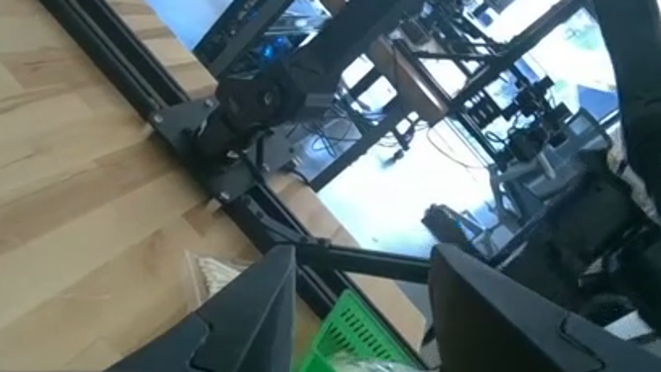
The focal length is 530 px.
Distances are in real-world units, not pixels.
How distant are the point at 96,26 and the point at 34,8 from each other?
63 millimetres

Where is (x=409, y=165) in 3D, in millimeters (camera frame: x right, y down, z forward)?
(558, -145, 3715)

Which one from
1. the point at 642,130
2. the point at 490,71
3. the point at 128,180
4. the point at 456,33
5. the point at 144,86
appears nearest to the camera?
the point at 642,130

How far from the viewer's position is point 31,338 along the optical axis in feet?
1.125

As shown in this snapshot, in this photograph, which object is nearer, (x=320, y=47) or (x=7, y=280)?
(x=7, y=280)

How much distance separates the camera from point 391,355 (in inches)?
21.32

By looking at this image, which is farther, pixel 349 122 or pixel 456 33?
pixel 349 122

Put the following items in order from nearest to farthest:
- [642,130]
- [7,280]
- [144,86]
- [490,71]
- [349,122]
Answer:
[7,280], [642,130], [144,86], [490,71], [349,122]

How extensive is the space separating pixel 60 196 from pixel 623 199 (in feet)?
1.477

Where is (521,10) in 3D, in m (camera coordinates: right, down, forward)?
(1.121, -1.033, 3.067)

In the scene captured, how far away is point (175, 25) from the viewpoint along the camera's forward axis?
2535 millimetres

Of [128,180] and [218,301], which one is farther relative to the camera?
[128,180]

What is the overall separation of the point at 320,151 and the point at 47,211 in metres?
2.178

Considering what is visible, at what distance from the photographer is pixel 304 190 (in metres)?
0.726

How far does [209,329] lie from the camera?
0.068m

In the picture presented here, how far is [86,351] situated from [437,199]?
3490 millimetres

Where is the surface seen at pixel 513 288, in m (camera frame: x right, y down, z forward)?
(0.029, 0.016, 0.084)

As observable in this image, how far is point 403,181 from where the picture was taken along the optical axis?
357.0cm

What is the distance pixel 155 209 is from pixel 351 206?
7.592ft

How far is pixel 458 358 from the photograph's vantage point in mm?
90

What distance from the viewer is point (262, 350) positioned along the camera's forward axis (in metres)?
0.070

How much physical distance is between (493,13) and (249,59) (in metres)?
1.736

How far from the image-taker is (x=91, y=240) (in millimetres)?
424
